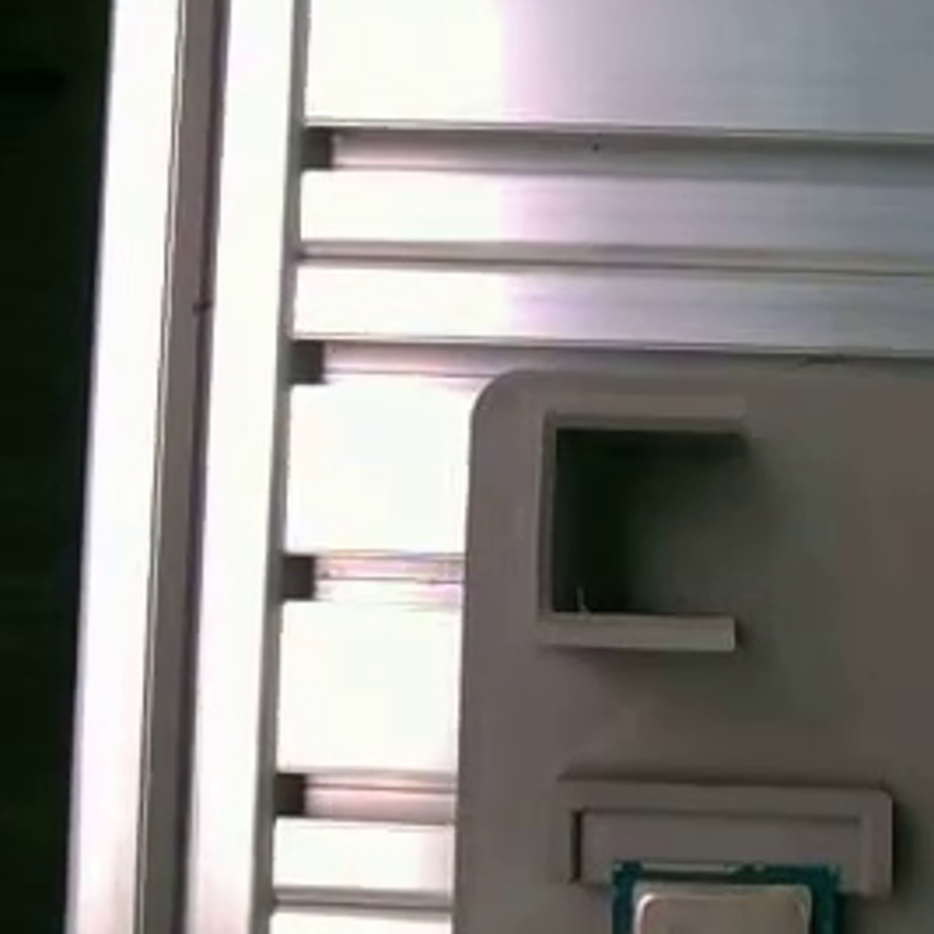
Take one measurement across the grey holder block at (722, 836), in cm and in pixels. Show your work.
True size ≈ 5.6 cm
Edges: (553, 831), (889, 842)
Size in the image = √((889 - 553)² + (842 - 831)²) = 336 px
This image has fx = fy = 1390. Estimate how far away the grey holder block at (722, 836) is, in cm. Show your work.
Depth = focal length × true size / size in the image = 1390 × 5.6 / 336 = 23.2 cm
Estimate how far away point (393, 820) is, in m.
0.252
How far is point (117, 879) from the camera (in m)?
0.250
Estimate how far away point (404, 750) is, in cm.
25.0
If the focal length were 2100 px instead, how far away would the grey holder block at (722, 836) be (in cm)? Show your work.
Depth = focal length × true size / size in the image = 2100 × 5.6 / 336 = 35.0 cm
